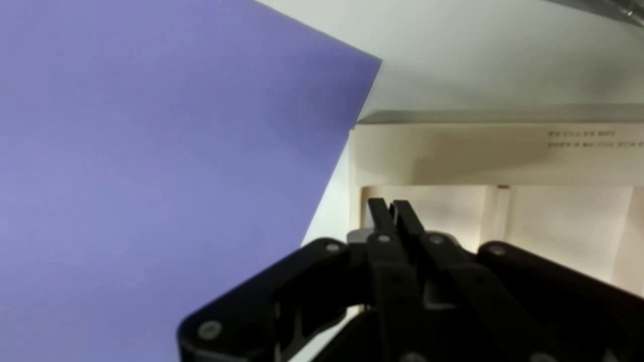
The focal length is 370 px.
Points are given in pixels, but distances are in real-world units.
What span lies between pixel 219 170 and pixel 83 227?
0.111m

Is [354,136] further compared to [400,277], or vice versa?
[354,136]

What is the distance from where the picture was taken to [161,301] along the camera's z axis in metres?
0.281

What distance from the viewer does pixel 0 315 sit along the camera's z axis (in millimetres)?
290

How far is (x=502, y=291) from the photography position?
93 mm

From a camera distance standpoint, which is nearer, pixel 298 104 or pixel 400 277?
pixel 400 277

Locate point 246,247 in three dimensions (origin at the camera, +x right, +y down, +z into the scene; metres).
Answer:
(-0.056, 0.046, 0.264)

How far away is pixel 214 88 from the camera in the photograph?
23.3 cm

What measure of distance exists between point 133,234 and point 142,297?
5.3 centimetres

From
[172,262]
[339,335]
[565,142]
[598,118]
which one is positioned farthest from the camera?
[172,262]

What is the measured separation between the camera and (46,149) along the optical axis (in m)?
0.248

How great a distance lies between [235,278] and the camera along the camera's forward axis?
0.272 meters

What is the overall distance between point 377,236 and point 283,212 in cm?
13.5

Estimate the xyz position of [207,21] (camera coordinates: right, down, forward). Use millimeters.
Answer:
(-70, -97, 222)

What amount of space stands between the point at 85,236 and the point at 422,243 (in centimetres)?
25.1

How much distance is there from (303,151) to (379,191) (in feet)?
0.182

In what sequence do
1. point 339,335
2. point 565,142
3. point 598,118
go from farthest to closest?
point 598,118
point 565,142
point 339,335

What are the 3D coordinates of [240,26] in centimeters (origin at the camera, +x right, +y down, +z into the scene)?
(-5.0, -9.4, 22.2)

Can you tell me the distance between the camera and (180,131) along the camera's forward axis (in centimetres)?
24.2

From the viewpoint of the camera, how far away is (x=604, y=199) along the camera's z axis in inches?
9.26

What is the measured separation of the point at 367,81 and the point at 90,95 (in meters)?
0.177

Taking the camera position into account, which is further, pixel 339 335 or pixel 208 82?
pixel 208 82

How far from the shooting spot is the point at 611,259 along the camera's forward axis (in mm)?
247
